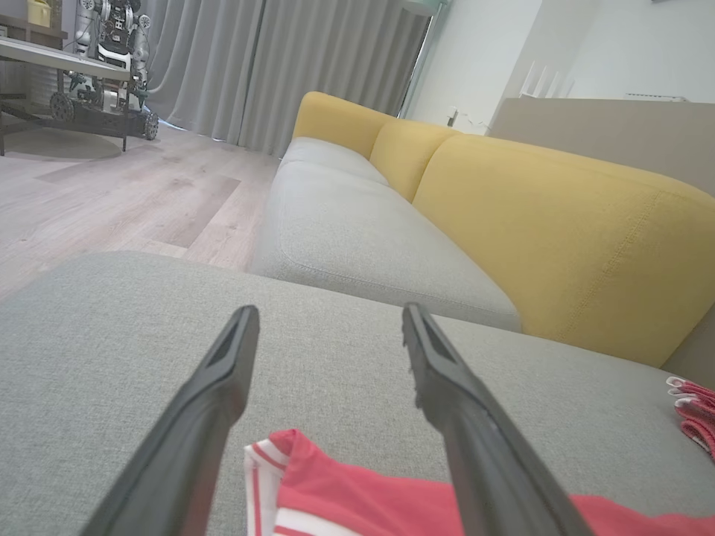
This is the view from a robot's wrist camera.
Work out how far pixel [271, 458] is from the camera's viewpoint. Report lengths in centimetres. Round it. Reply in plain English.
Looking through the camera, pixel [271, 458] is about 22 centimetres away.
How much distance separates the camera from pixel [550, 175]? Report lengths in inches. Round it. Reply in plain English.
The distance from the camera to pixel [550, 175] is 36 inches.
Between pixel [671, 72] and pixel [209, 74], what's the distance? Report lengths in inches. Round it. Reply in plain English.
The vector from pixel [671, 72] to pixel [209, 74] has a length of 129 inches.
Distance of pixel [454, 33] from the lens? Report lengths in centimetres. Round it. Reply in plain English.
Seen from the camera, pixel [454, 33] lies at a depth of 260 centimetres.
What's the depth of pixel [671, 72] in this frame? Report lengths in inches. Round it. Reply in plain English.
Measured from the camera, pixel [671, 72] is 54 inches away.
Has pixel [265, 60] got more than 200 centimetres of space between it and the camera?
yes
